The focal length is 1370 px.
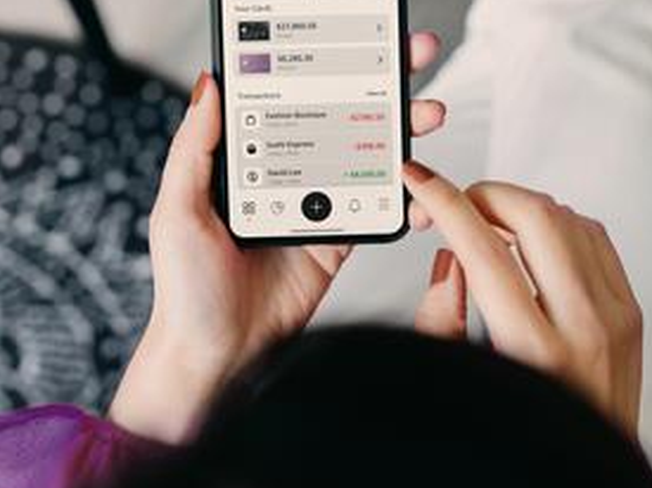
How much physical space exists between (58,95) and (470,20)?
0.63m

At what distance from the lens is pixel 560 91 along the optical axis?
843 mm

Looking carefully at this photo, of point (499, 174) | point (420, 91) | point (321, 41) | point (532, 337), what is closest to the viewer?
point (532, 337)

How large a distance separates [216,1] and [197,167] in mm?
89

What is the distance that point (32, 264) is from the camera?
136cm

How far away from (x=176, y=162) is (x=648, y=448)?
0.29 m

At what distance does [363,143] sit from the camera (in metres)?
0.72

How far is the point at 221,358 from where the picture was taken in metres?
0.70

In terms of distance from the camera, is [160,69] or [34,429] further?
[160,69]

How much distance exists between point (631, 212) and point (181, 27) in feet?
2.69

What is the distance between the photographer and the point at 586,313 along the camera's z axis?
0.60 metres

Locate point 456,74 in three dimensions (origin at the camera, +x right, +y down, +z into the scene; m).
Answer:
(0.09, -0.12, 0.93)

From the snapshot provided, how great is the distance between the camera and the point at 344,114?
0.72 meters

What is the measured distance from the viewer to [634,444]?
41cm

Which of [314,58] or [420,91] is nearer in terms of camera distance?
[314,58]

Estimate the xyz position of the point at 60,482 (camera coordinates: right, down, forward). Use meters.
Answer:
(-0.13, 0.12, 0.68)

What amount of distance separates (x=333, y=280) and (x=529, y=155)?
14 cm

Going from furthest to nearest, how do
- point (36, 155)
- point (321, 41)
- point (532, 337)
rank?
point (36, 155)
point (321, 41)
point (532, 337)

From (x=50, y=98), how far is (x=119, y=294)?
0.24m

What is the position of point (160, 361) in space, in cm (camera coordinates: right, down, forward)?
(-8, 6, 70)

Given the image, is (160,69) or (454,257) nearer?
(454,257)

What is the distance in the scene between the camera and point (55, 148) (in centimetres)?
141

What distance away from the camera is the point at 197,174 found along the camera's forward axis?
27.0 inches
